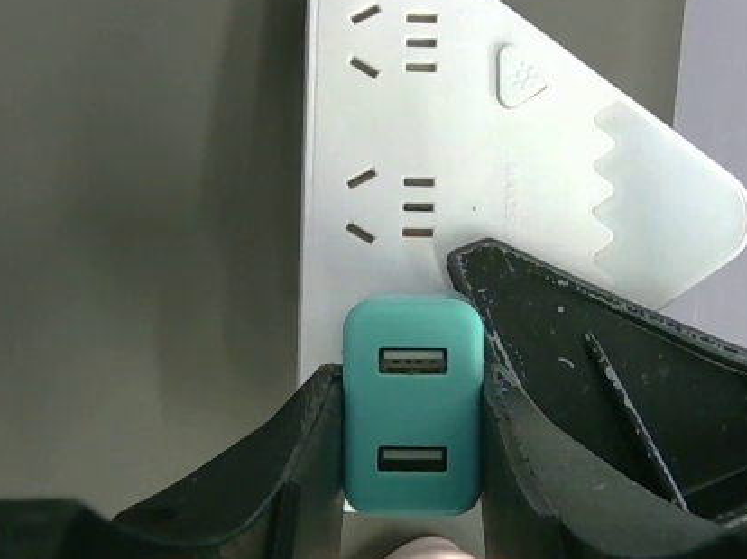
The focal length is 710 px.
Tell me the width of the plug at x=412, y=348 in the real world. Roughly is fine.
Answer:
Around 2 centimeters, I'd say.
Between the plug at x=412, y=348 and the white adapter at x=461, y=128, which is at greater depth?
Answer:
The white adapter, I'd say.
